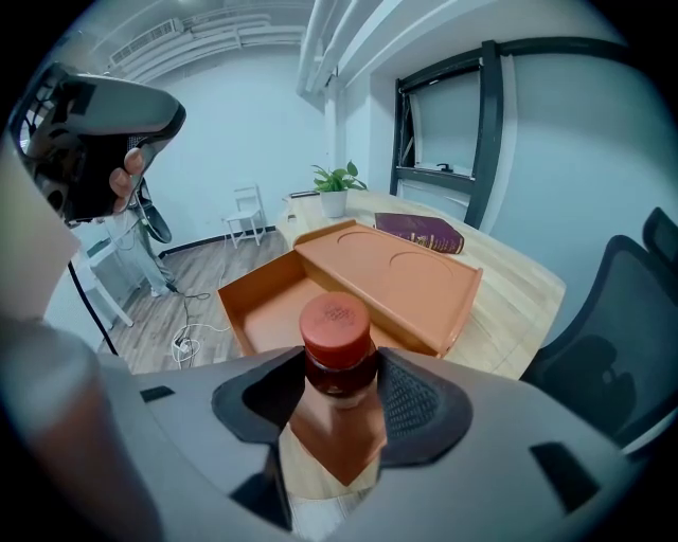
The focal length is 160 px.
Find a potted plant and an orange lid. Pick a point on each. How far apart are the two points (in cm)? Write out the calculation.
Potted plant: pixel (333, 185), depth ≈ 53.4 cm
Orange lid: pixel (333, 321), depth ≈ 8.2 cm
Offset in the image plane ≈ 33.1 cm
Depth offset = 53.4 − 8.2 = 45.2 cm
Total distance = √(offset in the image plane² + depth offset²) = √(33.1² + 45.2²) = 56.0 cm
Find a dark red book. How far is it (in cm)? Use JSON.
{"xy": [429, 232], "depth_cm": 35.9}
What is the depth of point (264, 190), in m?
2.060
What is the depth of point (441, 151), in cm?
101.5
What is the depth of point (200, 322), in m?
1.032
